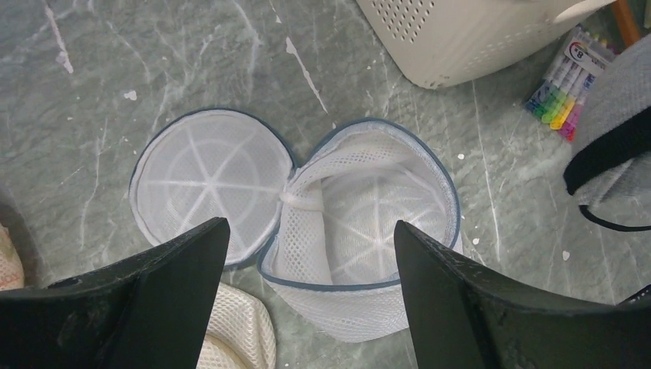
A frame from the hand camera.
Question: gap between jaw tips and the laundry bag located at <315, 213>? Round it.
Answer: 14 cm

